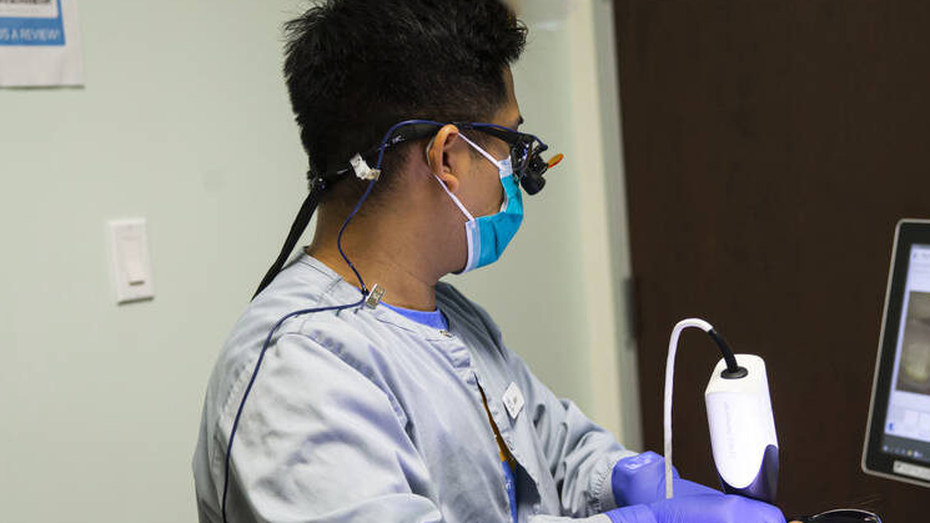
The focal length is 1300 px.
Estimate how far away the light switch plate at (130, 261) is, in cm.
210.2
